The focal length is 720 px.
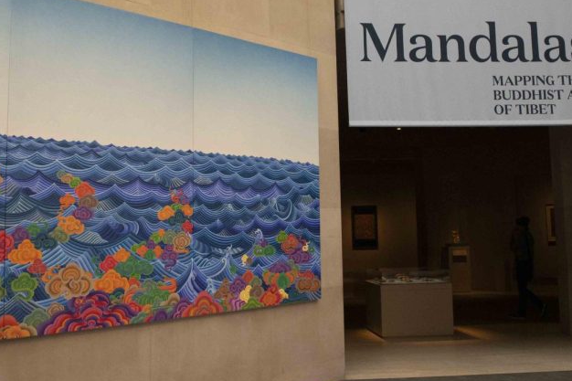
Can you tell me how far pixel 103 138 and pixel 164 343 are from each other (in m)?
1.88

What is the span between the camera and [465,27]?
9007 mm

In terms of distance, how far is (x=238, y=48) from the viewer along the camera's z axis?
23.4ft

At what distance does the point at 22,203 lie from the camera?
5257 millimetres

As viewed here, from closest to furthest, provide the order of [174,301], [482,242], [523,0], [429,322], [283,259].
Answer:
[174,301] < [283,259] < [523,0] < [429,322] < [482,242]

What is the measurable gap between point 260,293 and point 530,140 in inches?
477

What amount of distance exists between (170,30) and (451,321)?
6843 millimetres

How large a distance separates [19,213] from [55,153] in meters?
0.55

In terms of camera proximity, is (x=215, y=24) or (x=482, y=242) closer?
(x=215, y=24)

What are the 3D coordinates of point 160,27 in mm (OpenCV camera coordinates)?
(-1128, -1461, 6331)

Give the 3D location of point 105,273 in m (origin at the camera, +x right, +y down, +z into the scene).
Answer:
(-1.46, 0.67, 5.81)

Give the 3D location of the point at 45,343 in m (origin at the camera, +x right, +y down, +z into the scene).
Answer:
(-1.82, 1.15, 5.42)

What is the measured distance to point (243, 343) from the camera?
7.09 m

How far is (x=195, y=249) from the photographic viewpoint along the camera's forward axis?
658cm

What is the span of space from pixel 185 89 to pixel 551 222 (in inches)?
535

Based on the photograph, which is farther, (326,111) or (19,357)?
(326,111)

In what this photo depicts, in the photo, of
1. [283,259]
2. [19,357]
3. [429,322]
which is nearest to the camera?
[19,357]

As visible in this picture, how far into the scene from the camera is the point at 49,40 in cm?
546

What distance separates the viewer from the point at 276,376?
7.44m

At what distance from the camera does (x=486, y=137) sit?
1761 cm

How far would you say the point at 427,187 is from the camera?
18.4 metres

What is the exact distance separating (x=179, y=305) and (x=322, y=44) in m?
3.55
